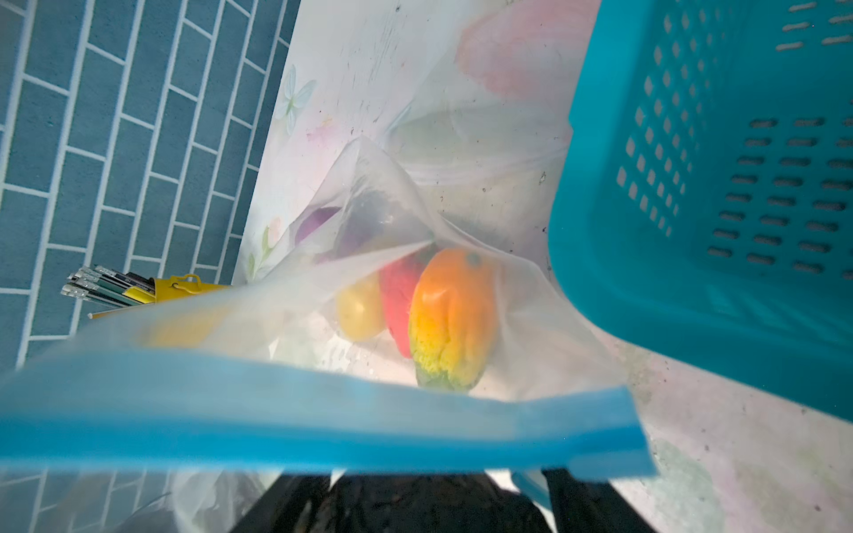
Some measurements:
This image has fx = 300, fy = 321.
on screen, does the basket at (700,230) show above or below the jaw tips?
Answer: above
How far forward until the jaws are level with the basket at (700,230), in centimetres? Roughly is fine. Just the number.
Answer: 9
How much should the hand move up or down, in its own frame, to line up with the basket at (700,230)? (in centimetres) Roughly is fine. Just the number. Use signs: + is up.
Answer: 4
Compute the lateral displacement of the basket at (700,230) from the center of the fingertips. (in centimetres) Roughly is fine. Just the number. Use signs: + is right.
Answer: 15
